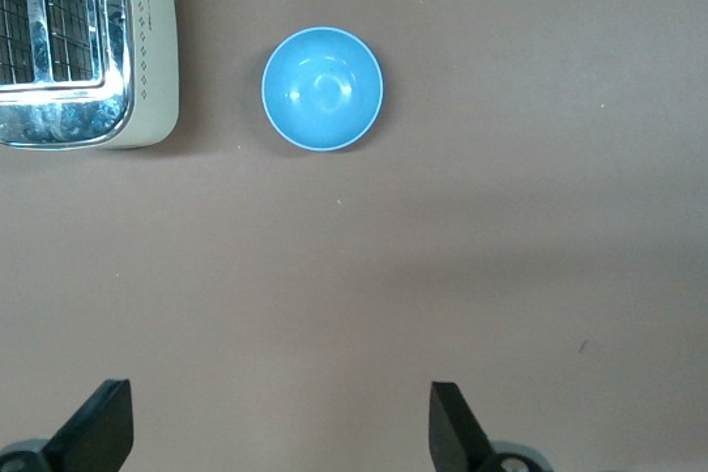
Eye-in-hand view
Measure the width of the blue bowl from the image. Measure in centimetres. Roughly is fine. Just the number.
14

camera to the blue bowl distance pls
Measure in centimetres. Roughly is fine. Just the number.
61

